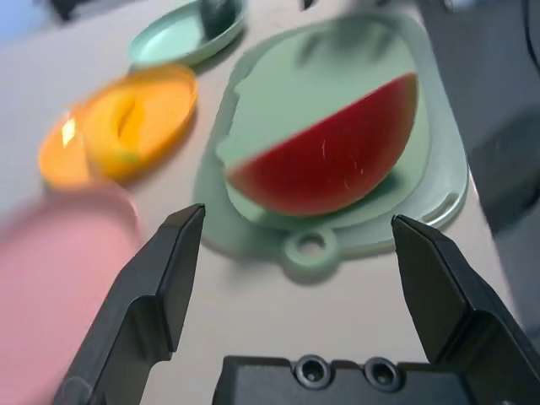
(1) distance camera the green plate at (173, 38)
(in millimetres)
Solution: About 528 mm.
(2) distance camera the red watermelon wedge at (331, 164)
(in millimetres)
Solution: About 209 mm.
(3) What's the physical length of the red watermelon wedge at (331, 164), in millimetres?
Solution: About 112 mm.
